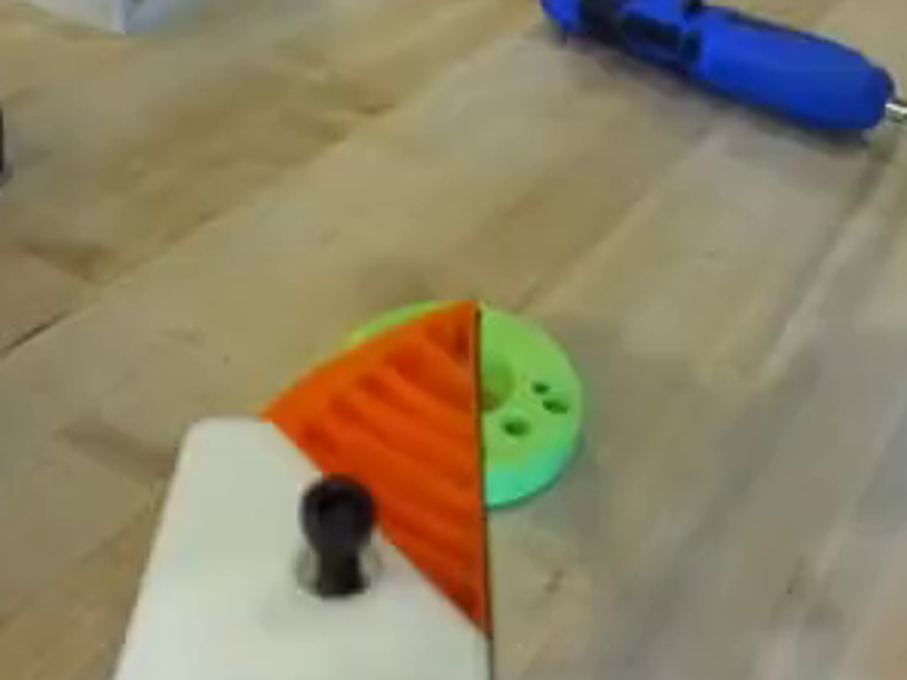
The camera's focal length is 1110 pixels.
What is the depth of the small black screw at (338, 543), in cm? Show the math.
Physical span ≈ 1.5 cm
Edge pixels: (338, 476), (338, 595)
Span in pixels = 595 - 476 = 119 px
Depth = focal length · physical span / span in pixels = 1110 · 1.5 / 119 = 14.0 cm
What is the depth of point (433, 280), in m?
0.464
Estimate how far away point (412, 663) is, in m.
0.126
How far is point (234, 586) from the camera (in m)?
0.137
